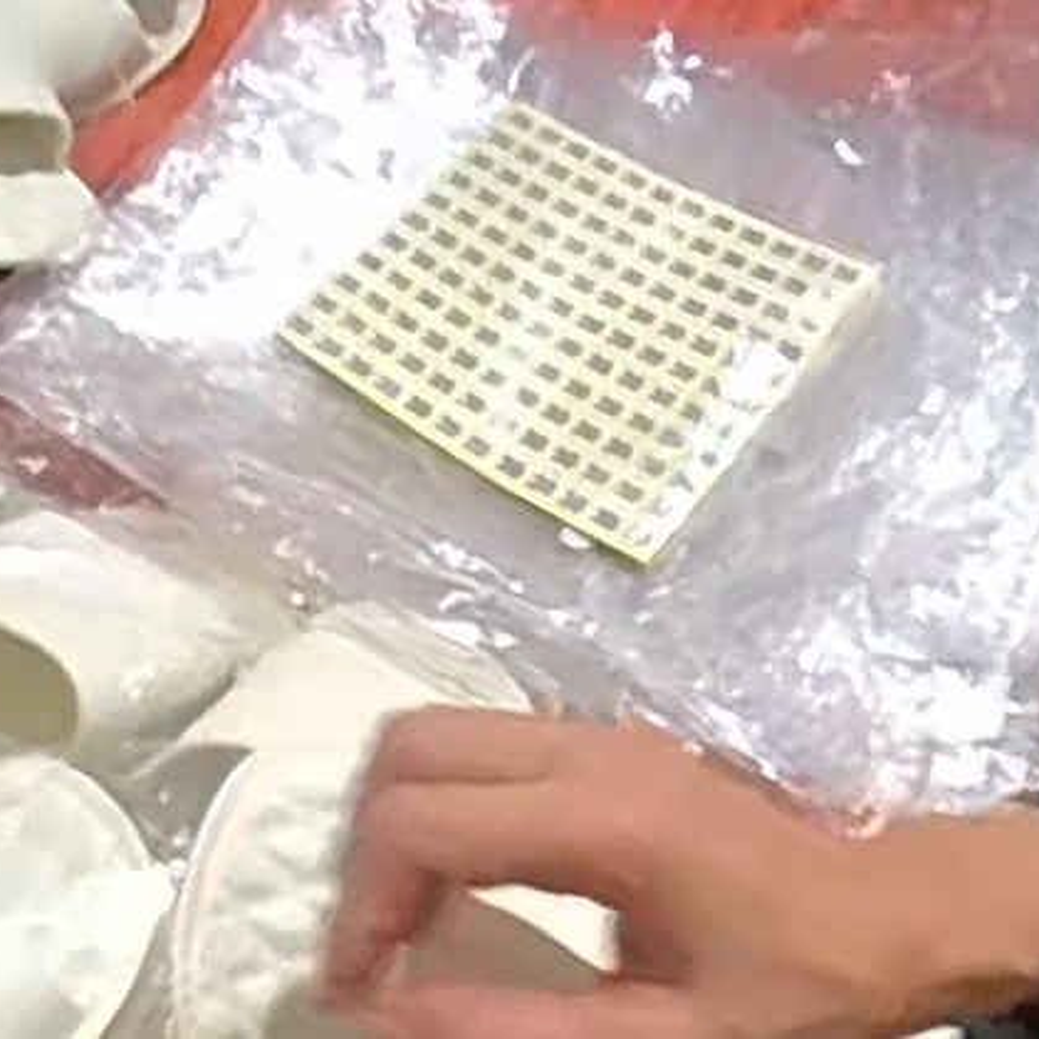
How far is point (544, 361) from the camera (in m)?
0.670
